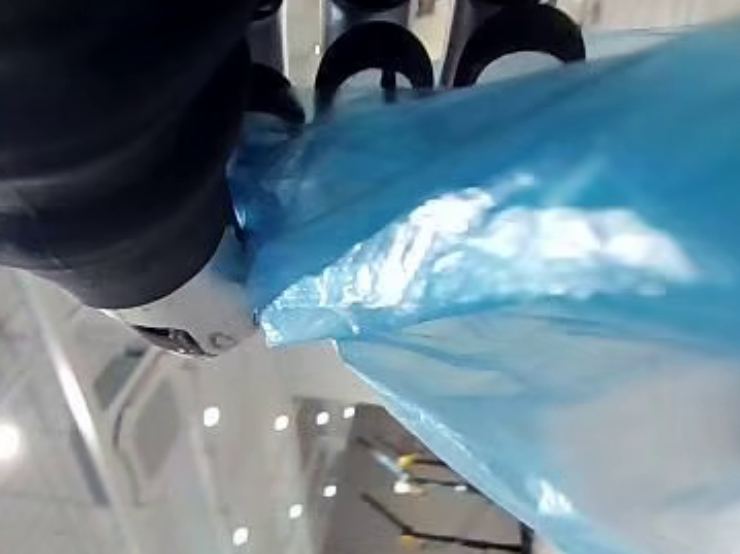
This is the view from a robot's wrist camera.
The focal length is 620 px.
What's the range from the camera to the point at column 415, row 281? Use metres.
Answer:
0.099
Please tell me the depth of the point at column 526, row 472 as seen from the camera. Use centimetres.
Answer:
10.5
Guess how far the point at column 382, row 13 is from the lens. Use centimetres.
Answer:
12.1
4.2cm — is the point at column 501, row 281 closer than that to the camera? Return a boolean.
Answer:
false
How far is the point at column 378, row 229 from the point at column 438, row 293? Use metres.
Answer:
0.013
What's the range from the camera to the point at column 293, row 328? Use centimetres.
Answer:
11.1
